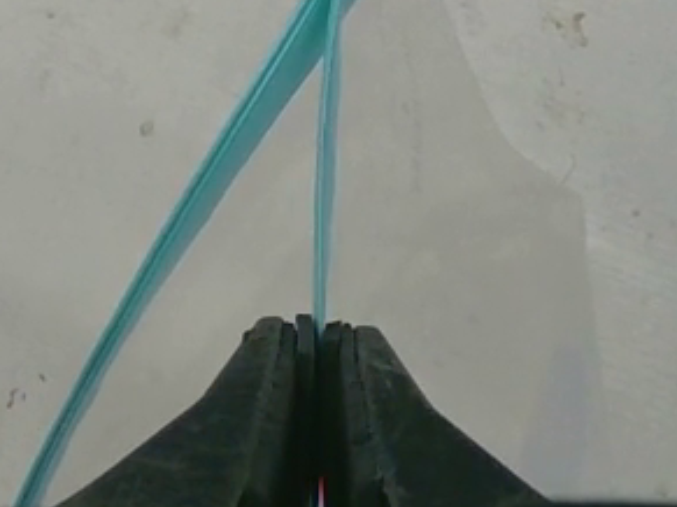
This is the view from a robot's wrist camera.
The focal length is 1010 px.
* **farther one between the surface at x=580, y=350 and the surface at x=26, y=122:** The surface at x=26, y=122.
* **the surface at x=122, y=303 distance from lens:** 434mm.
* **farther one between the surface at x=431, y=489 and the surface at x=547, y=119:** The surface at x=547, y=119.
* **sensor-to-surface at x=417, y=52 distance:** 427mm.
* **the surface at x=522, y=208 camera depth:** 407mm.
